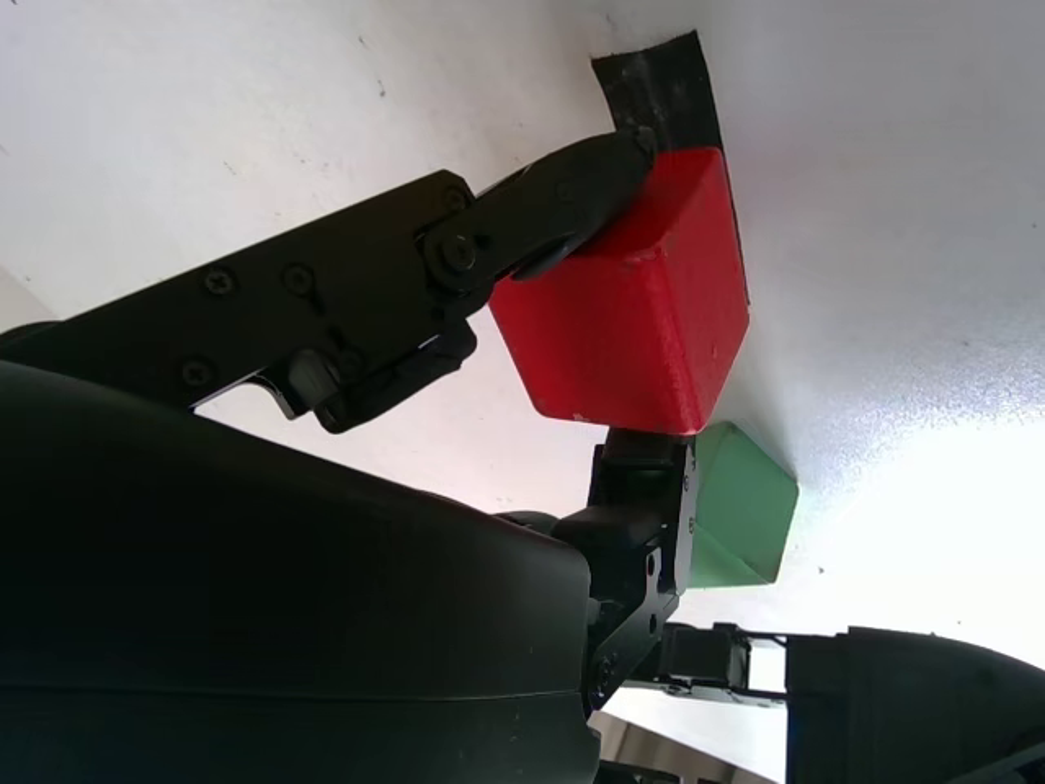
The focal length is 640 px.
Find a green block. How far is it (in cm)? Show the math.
Pixel: (743, 505)
Edge pixels: (742, 585), (748, 437)
Size in the image = √((748 − 742)² + (585 − 437)²) = 148 px
Physical size ≈ 5.8 cm
Depth = focal length × physical size / size in the image = 640 × 5.8 / 148 = 25.1 cm
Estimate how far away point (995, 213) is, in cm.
15.4
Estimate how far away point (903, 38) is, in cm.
13.6
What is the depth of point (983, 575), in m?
0.261
